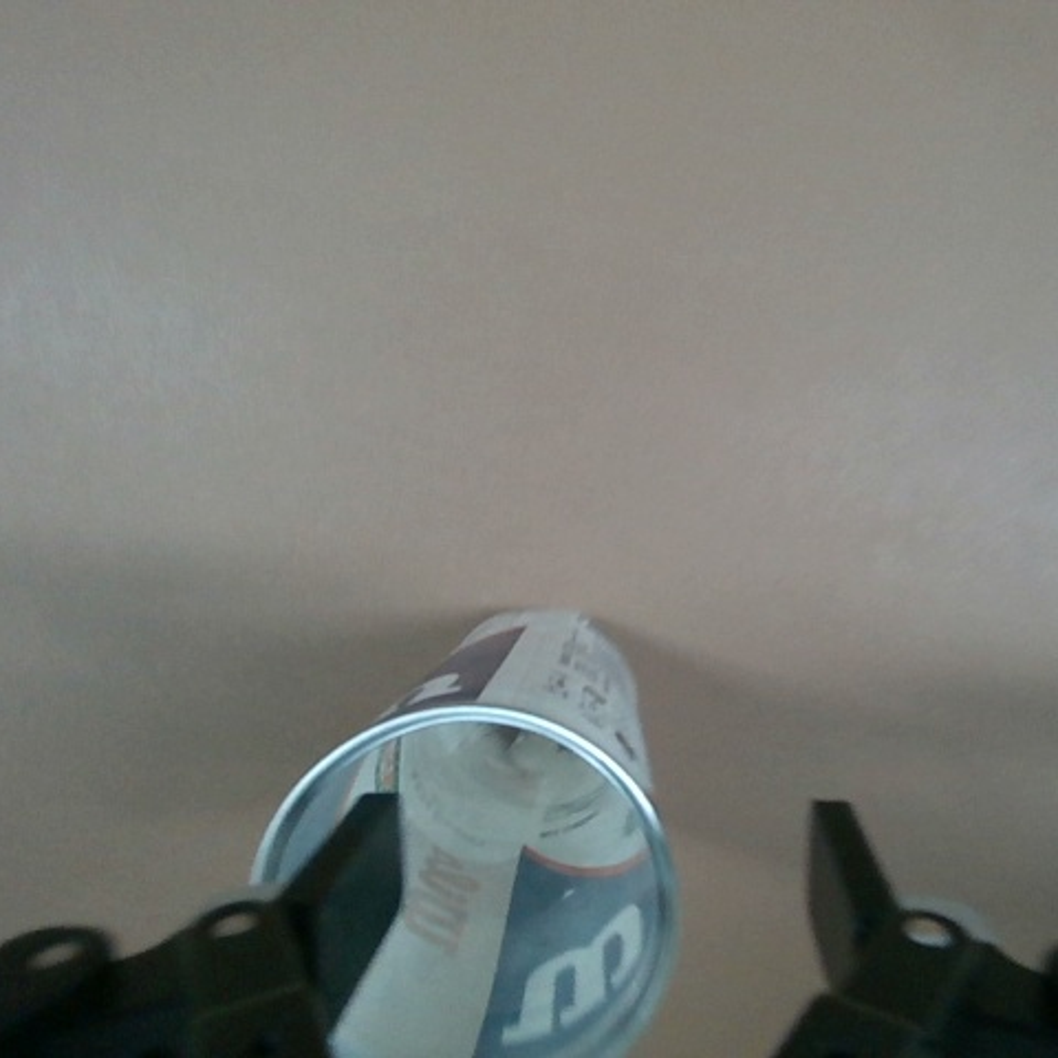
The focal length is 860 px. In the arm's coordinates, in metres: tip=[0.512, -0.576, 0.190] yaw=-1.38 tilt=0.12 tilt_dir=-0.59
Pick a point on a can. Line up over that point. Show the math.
Can: at (527, 946)
Where the gripper would land: (595, 688)
Offset right in the picture: about -0.018 m
Offset up in the picture: about -0.037 m
Picture right, in the arm's axes = (cos(yaw), sin(yaw)) = (cos(-1.38), sin(-1.38)) = (0.190, -0.982)
Picture up, in the arm's axes = (-sin(yaw), cos(yaw)) = (0.982, 0.190)
Move = offset right * picture right + offset up * picture up = -0.018 * (0.190, -0.982) + (-0.037) * (0.982, 0.190) = (-0.040, 0.011) m
New position = tip + move = (0.512, -0.576) + (-0.040, 0.011) = (0.472, -0.565) m
Distance to move = sqrt((-0.040)^2 + 0.011^2) = 0.041 m
Already lined up (within 0.02 m)? 0.041 >= 0.02, so no
